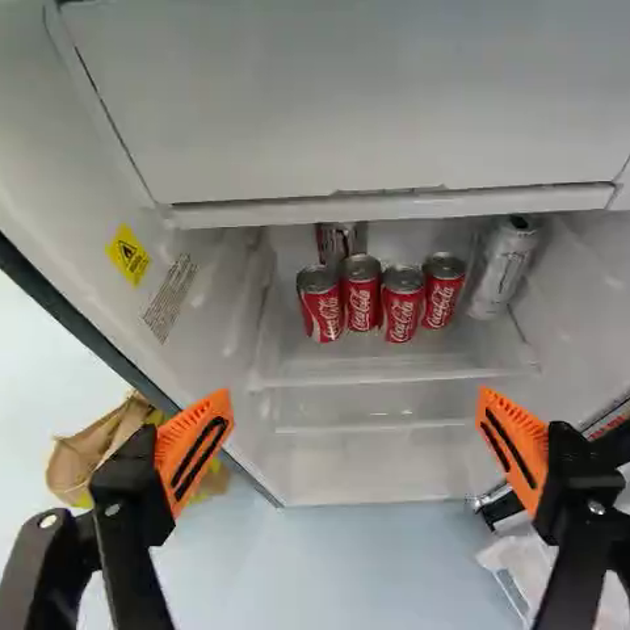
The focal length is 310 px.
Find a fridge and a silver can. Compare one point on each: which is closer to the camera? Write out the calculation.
Fridge: pixel (397, 100), depth ≈ 17.4 cm
Silver can: pixel (500, 268), depth ≈ 39.3 cm
Compare the depths: 17.4 < 39.3
Closer to the camera: fridge
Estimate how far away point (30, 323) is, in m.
1.00
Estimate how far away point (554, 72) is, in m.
0.17
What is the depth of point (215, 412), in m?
0.16
